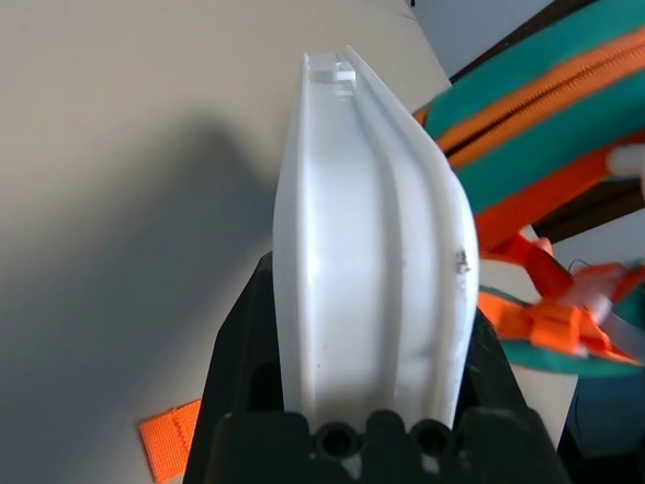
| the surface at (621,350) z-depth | 0.229 metres |
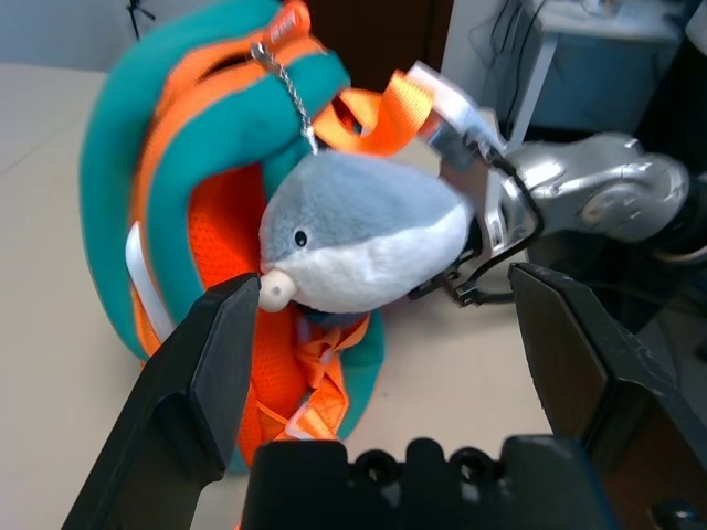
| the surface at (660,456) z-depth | 0.070 metres |
